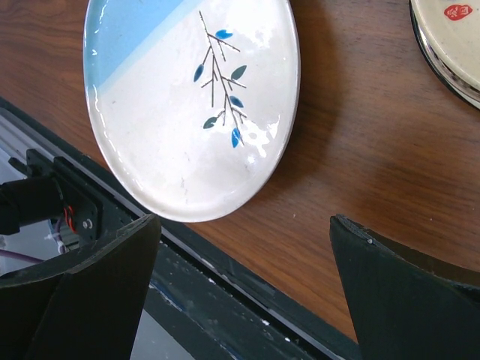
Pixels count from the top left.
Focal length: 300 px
(1) Could you work out how far sideways the hand needs to shift to line up with the pale plate at 190,148?
A: 4 cm left
B: 4 cm right
Solution: A: 4 cm left
(2) Question for the scene: gripper goes 12 cm ahead in its facing direction — is the pale plate at 190,148 still beyond it?
A: No
B: Yes
Solution: A: No
